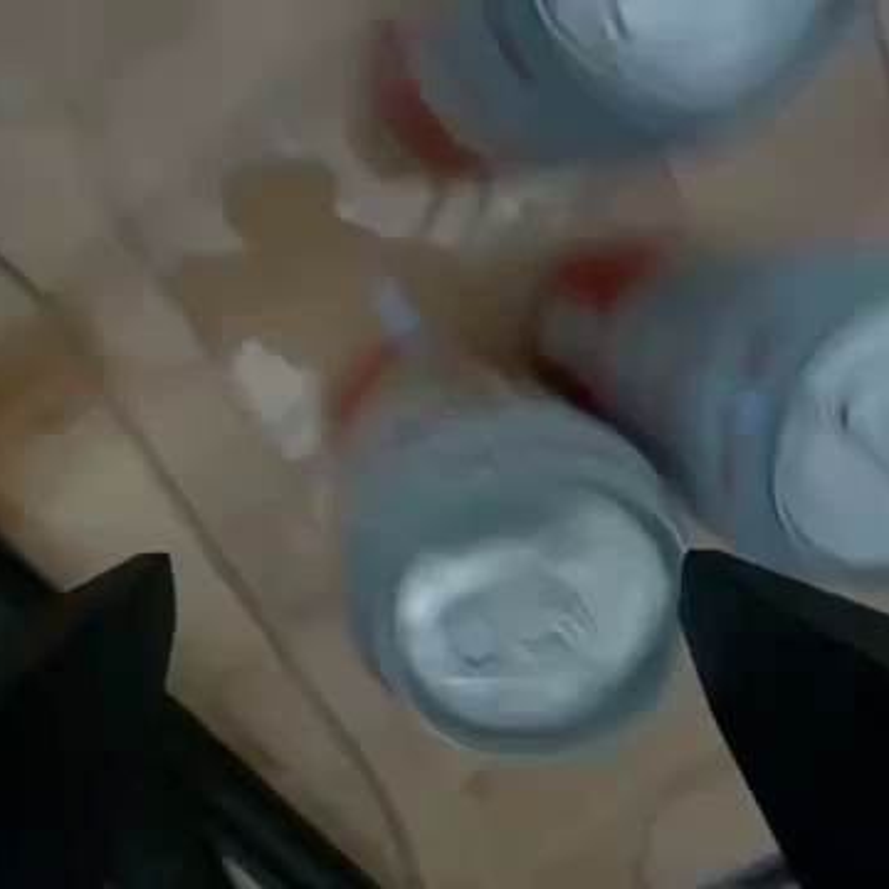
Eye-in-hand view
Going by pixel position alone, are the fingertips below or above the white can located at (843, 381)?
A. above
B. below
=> B. below
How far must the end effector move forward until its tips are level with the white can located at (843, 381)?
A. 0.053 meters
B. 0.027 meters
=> B. 0.027 meters
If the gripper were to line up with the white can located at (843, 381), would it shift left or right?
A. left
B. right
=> B. right
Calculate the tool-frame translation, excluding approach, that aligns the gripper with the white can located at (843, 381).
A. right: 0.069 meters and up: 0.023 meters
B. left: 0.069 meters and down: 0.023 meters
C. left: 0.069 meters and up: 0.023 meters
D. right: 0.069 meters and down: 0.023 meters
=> A. right: 0.069 meters and up: 0.023 meters
